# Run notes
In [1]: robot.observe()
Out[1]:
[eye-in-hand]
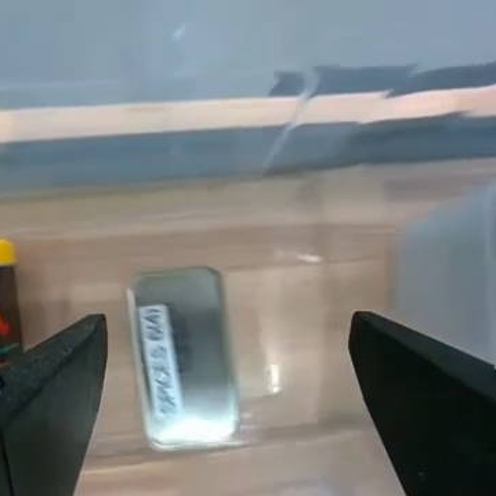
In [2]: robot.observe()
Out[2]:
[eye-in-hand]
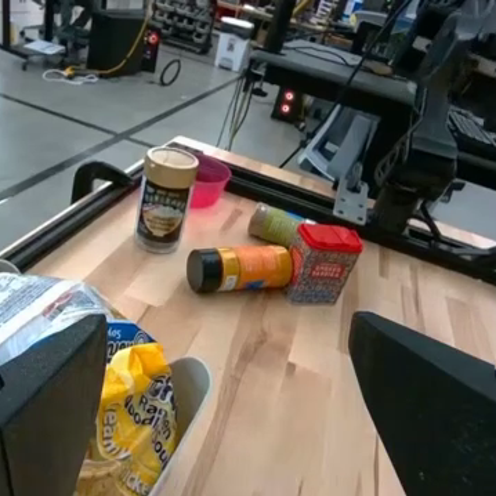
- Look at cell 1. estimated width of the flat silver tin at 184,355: 46 mm
